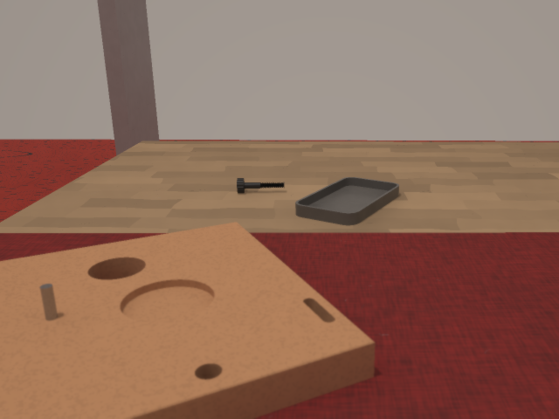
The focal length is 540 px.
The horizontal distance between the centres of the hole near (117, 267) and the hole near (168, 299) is 2.1 inches.
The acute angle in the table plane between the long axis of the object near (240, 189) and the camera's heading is 89 deg.
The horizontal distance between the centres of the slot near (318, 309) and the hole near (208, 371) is 2.5 inches.
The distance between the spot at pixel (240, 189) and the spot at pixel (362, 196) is 4.5 inches.
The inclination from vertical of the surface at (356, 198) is 90 deg.
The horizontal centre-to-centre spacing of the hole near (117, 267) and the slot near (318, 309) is 4.8 inches.
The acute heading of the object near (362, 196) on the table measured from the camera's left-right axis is 56 deg.
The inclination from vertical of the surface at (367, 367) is 0 deg.
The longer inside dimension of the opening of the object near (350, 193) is 3.9 inches.
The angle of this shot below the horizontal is 18 deg.
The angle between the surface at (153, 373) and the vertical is 90 deg.
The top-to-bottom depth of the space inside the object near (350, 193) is 0.3 inches.
